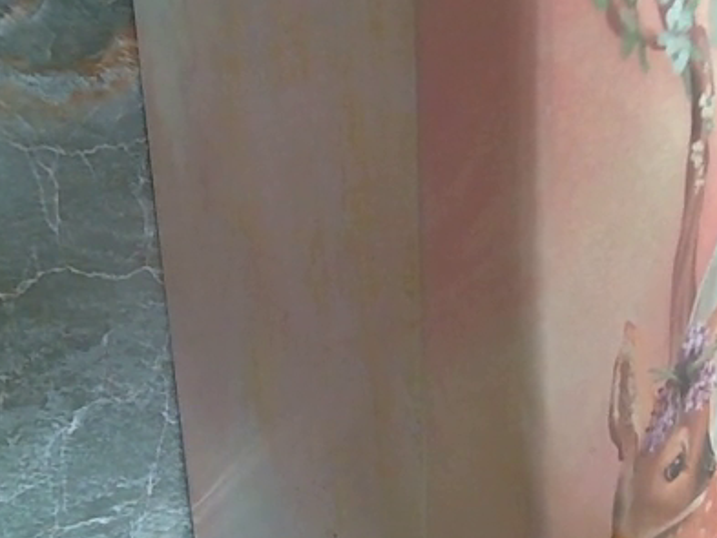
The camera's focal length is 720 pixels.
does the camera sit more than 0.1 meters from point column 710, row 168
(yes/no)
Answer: no
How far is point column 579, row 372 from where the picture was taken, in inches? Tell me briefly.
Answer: In this image, the depth of point column 579, row 372 is roughly 2.7 inches.
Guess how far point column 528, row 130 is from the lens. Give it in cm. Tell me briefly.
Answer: From the viewpoint of this photo, point column 528, row 130 is 6.2 centimeters away.
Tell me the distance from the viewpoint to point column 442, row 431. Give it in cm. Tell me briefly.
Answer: From the lens, point column 442, row 431 is about 7.5 centimeters away.
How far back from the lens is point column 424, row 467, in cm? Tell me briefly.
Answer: From where the picture was taken, point column 424, row 467 is about 7.9 centimeters away.
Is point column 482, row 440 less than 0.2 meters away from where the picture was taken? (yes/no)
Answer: yes
